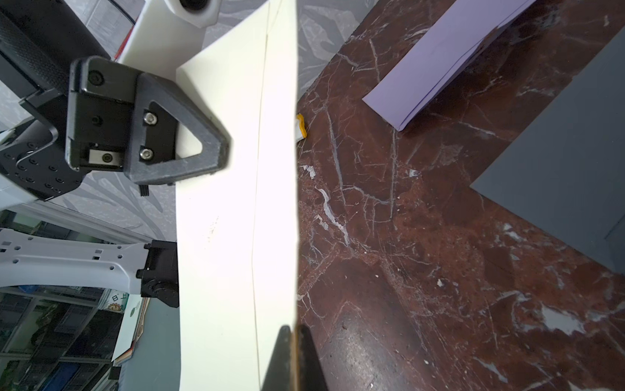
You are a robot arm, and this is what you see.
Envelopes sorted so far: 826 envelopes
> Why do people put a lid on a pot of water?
A lid traps heat so the water boils faster.
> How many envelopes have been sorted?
826 envelopes
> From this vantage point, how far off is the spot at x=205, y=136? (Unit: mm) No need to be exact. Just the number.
131
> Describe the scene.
A black gripper and a white and black robot arm are seen over a reddish-brown marbled surface. A long cream-coloured piece is held up close to the camera, while purple and grey paper-like items lie on the surface. Shelves can be seen in the background at the lower left.
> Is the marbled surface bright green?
No, it's reddish-brown.
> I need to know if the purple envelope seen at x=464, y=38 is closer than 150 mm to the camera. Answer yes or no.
no
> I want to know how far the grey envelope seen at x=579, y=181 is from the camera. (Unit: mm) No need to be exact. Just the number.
216
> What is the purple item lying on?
The purple item is lying on the marbled surface.
